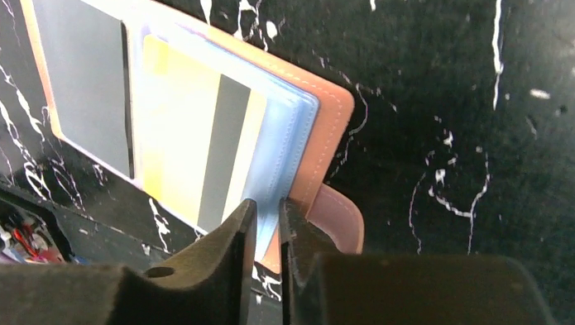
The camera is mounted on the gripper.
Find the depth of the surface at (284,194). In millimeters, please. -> Looks like 148 millimeters.
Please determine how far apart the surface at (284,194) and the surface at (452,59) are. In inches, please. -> I'd say 3.2 inches.
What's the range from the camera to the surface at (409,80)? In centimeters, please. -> About 10.6 centimeters.
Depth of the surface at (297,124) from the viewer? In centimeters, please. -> Estimated at 13.0 centimeters.
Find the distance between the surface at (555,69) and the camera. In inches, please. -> 3.5 inches.
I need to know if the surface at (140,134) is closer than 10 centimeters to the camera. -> no
